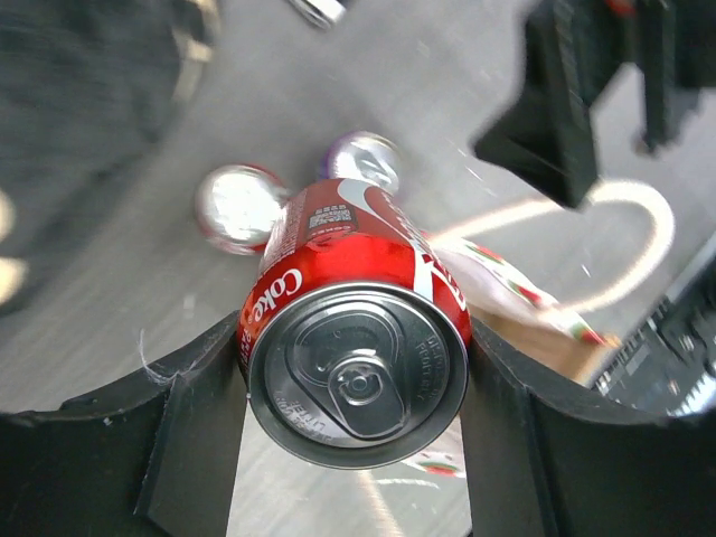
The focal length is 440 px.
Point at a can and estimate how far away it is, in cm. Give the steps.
Position in the image: (354, 332)
Endpoints: (253, 288), (467, 372)
Size in the image = √((467 − 253)² + (372 − 288)²) = 230 px
True size ≈ 6.0 cm
Depth = focal length × true size / size in the image = 440 × 6.0 / 230 = 11.5 cm
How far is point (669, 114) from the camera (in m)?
0.177
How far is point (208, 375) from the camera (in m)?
0.097
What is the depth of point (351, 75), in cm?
42.8
